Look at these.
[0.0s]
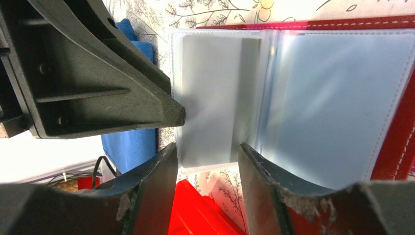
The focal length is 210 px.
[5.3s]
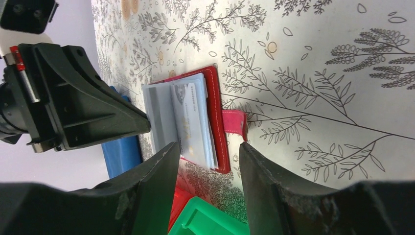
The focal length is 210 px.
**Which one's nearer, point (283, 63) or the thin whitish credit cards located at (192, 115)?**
Point (283, 63), I think.

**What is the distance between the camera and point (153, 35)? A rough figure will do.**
Estimated at 28 centimetres.

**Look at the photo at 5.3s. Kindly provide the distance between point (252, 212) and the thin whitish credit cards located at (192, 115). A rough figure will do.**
Looks like 14 centimetres.

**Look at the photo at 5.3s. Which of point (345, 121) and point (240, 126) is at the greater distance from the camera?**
Looks like point (240, 126).

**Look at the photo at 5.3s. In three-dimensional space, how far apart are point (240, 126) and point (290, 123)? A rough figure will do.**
5 centimetres

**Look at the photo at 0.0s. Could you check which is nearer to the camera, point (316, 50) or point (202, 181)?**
point (316, 50)

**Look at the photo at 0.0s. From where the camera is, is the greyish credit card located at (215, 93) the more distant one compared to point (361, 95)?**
yes

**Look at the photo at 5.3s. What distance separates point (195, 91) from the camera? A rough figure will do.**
About 21 centimetres from the camera.

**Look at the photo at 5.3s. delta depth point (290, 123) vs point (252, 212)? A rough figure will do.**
About 4 centimetres further away.

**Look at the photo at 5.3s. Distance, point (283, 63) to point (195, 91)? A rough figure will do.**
The distance is about 9 centimetres.

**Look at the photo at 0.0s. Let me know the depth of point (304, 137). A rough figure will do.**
Looks like 13 centimetres.

